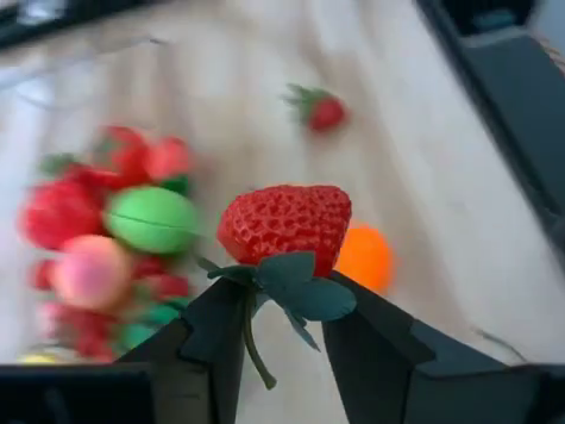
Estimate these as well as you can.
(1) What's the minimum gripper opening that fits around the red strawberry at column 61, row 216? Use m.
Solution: 0.059 m
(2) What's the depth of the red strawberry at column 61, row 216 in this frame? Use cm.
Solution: 27.7 cm
